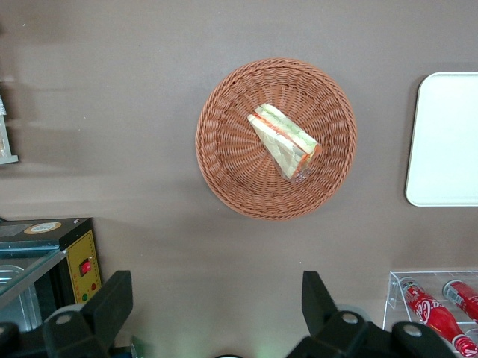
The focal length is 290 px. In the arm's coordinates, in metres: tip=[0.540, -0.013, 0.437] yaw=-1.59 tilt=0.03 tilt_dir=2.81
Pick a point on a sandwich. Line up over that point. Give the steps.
Sandwich: at (284, 142)
Spot straight below the gripper: (235, 168)
Error right in the image ≈ 0.083 m
Error up in the image ≈ 0.056 m
Image right, in the arm's axes = (cos(yaw), sin(yaw)) = (cos(-1.59), sin(-1.59)) = (-0.019, -1.000)
Image up, in the arm's axes = (-sin(yaw), cos(yaw)) = (1.000, -0.019)
Move = error right × image right + error up × image up = 0.083 × (-0.019, -1.000) + 0.056 × (1.000, -0.019) = (0.054, -0.084) m
New position = tip + move = (0.540, -0.013) + (0.054, -0.084) = (0.594, -0.097) m
Distance to move = √(0.054² + (-0.084)²) = 0.100 m
Lined up to begin with (within 0.02 m)? 0.100 ≥ 0.02, so no
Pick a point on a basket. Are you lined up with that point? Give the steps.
Basket: at (224, 160)
Spot straight below the gripper: (235, 168)
Error right in the image ≈ -0.022 m
Error up in the image ≈ 0.016 m
Image right, in the arm's axes = (cos(yaw), sin(yaw)) = (cos(-1.59), sin(-1.59)) = (-0.019, -1.000)
Image up, in the arm's axes = (-sin(yaw), cos(yaw)) = (1.000, -0.019)
Move = error right × image right + error up × image up = -0.022 × (-0.019, -1.000) + 0.016 × (1.000, -0.019) = (0.016, 0.022) m
New position = tip + move = (0.540, -0.013) + (0.016, 0.022) = (0.556, 0.009) m
Distance to move = √(0.016² + 0.022²) = 0.027 m
Lined up (within 0.02 m)? 0.027 ≥ 0.02, so no
